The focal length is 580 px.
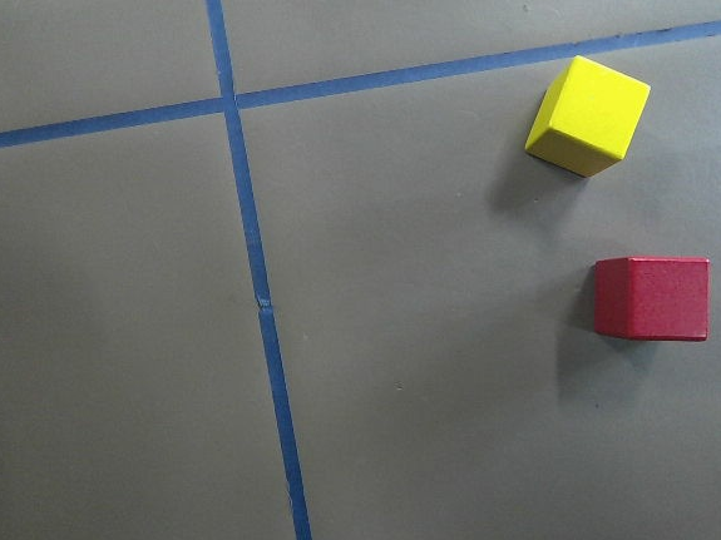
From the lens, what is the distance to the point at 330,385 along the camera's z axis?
379mm

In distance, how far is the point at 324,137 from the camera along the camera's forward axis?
1.273 feet

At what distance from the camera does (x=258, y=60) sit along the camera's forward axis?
0.390 meters

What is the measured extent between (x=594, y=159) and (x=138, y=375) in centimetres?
31.7

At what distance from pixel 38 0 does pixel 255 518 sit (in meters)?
0.366

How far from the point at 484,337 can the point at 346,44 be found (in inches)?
8.47

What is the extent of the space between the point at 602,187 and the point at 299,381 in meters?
0.240

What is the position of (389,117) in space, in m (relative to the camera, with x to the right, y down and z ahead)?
(0.019, -0.102, 0.390)

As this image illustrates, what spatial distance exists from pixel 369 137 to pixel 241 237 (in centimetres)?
10.7

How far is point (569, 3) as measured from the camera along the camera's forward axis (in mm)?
396

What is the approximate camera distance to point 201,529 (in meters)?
0.372

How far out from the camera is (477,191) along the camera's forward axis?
0.388 metres

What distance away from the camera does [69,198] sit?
1.255 feet

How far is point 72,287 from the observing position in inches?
14.93

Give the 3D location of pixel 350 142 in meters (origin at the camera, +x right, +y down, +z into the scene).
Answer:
(-0.007, -0.085, 0.388)

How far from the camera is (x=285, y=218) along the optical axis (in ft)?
1.262

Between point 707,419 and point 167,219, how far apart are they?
0.381 meters

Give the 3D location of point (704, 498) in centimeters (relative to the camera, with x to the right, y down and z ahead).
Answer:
(22.9, 15.2, 37.9)
